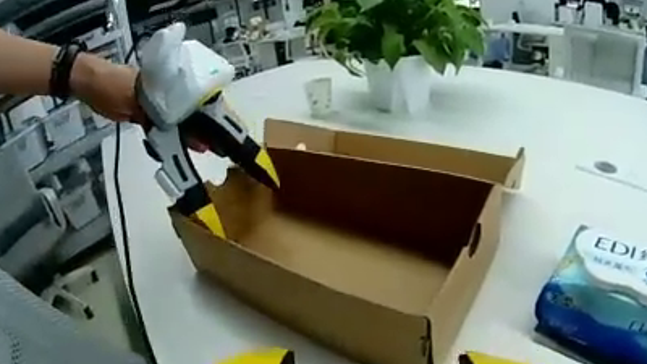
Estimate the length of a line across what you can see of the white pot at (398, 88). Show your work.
Real size ≈ 14.3 cm
Opposite edges: (368, 90), (431, 83)
Apparent size = √((431 − 368)² + (90 − 83)²) = 63 px
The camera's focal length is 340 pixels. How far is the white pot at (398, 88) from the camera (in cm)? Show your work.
Depth = focal length × real size ÷ apparent size = 340 × 14.3 ÷ 63 = 77.2 cm
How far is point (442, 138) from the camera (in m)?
0.598
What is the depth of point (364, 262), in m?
0.338
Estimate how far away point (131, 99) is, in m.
0.250
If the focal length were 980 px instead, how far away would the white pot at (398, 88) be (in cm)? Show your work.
Depth = focal length × real size ÷ apparent size = 980 × 14.3 ÷ 63 = 222.4 cm
